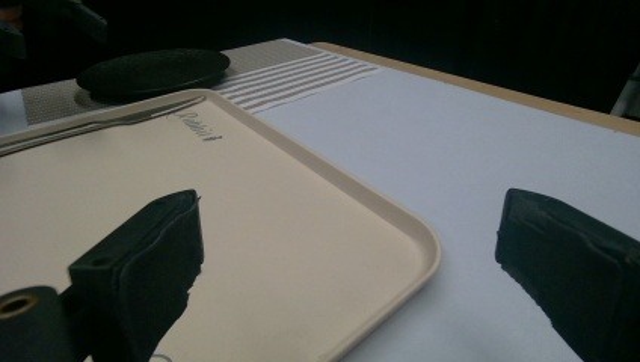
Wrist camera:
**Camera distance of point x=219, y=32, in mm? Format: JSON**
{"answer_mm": 706}

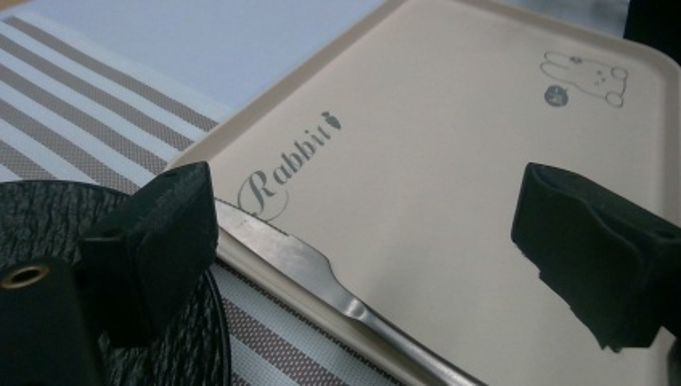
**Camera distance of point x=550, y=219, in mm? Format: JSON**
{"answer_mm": 82}

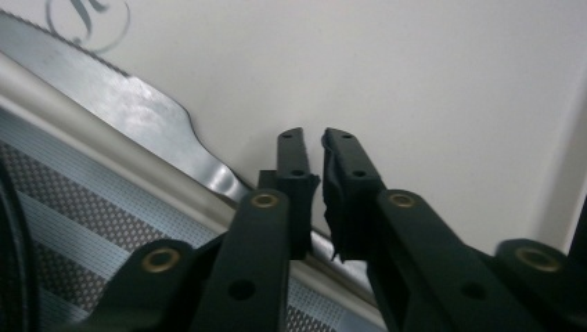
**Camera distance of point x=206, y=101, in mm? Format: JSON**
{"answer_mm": 118}

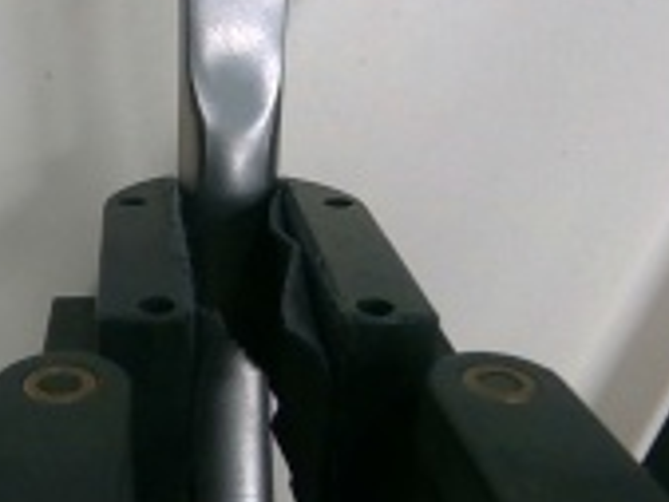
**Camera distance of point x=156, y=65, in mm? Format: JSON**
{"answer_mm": 117}

